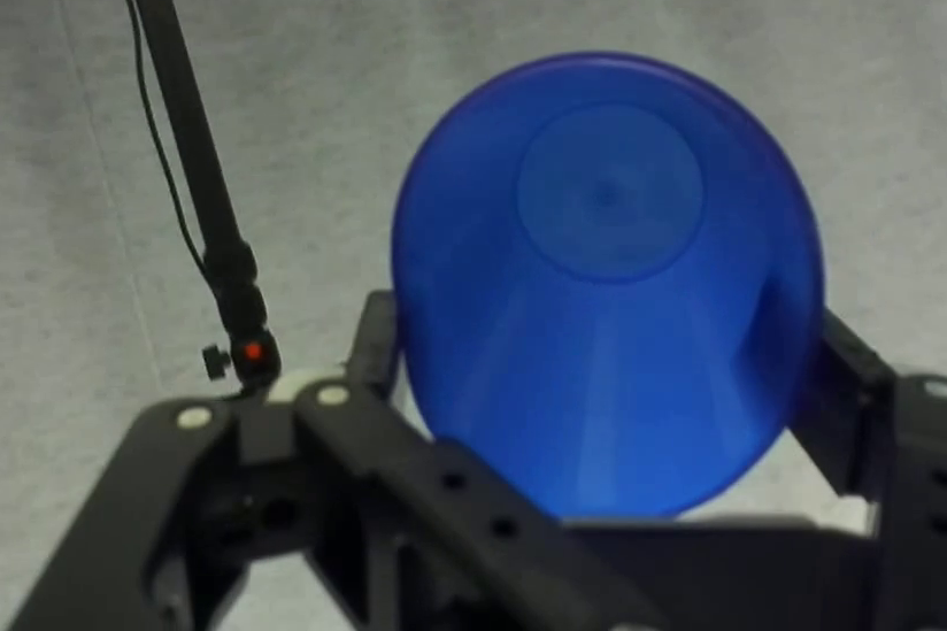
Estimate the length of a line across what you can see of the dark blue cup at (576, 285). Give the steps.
Real size ≈ 7.4 cm
Edges: (393, 285), (823, 285)
Size in pixels = 823 - 393 = 430 px
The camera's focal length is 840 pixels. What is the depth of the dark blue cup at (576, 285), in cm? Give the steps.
Depth = focal length * real size / size in pixels = 840 * 7.4 / 430 = 14.5 cm
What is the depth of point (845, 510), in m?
1.03
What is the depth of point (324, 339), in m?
0.98
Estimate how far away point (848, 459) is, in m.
0.13
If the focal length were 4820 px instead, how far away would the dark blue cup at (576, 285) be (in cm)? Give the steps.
Depth = focal length * real size / size in pixels = 4820 * 7.4 / 430 = 82.9 cm
